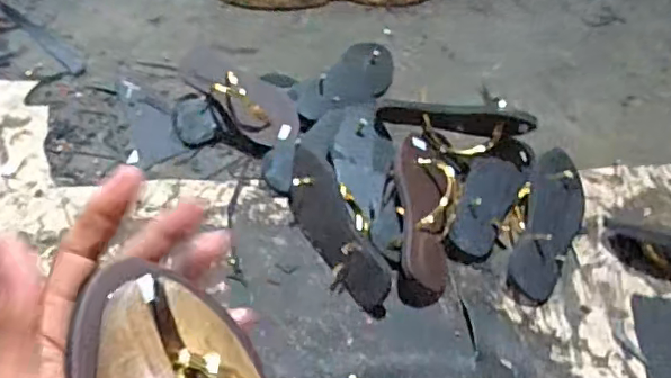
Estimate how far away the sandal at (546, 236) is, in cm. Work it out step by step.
Edges: (566, 152), (526, 305)
Real size ≈ 21.9 cm
Size in the image = √((566 − 526)² + (305 − 152)²) = 158 px
Focal length ≈ 640 px
Distance from the camera = focal length × real size ÷ size in the image = 640 × 21.9 ÷ 158 = 88.7 cm
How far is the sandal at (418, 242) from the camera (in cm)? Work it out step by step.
Edges: (417, 133), (422, 308)
Real size ≈ 23.5 cm
Size in the image = √((422 − 417)² + (308 − 133)²) = 175 px
Distance from the camera = focal length × real size ÷ size in the image = 640 × 23.5 ÷ 175 = 85.9 cm
